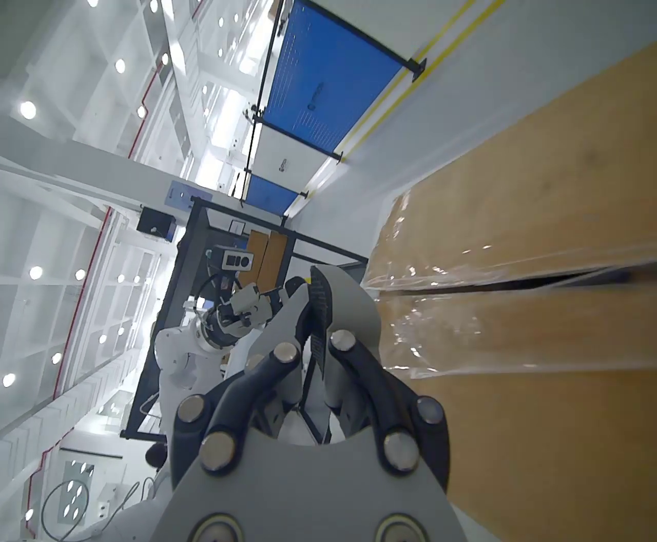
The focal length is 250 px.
Question: Can you tell how far pixel [557, 241] is from the camera? Tell me briefly.
Answer: Pixel [557, 241] sits 9.7 cm from the camera.

Question: Estimate depth: pixel [332, 501]. Tell me briefly.
Answer: Along the camera's viewing axis, pixel [332, 501] is 4.9 cm out.

Question: What's the range from the camera to pixel [212, 335]? Tell me briefly.
Answer: The distance between the lens and pixel [212, 335] is 36.6 cm.

Question: Estimate the distance from the camera to pixel [254, 263]. Tell me briefly.
Answer: Pixel [254, 263] has a depth from the camera of 83.3 cm.

Question: Where along the depth axis is pixel [547, 128], counting from the camera? Tell me briefly.
Answer: From the lens, pixel [547, 128] is about 12.3 cm away.

Question: Find the depth of pixel [411, 404]. Tell me briefly.
Answer: The photo places pixel [411, 404] at a depth of 6.6 cm.

Question: Please tell me the depth of pixel [281, 412] as seen from the camera. Tell me briefly.
Answer: The z-distance from the camera to pixel [281, 412] is 8.1 cm.

